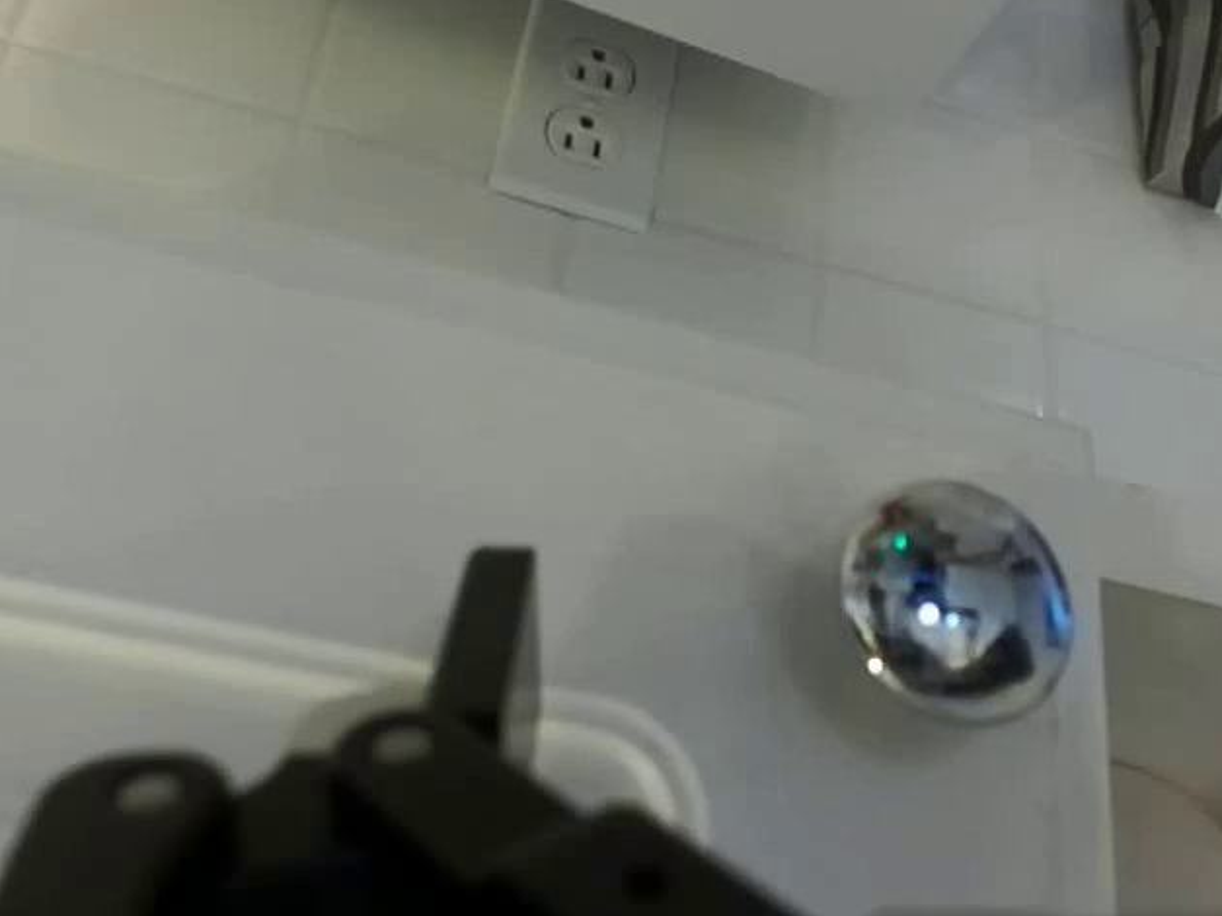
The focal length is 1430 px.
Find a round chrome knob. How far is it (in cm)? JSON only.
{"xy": [957, 603], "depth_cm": 18.6}
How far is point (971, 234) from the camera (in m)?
0.67
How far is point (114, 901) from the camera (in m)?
0.10
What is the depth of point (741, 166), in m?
0.64
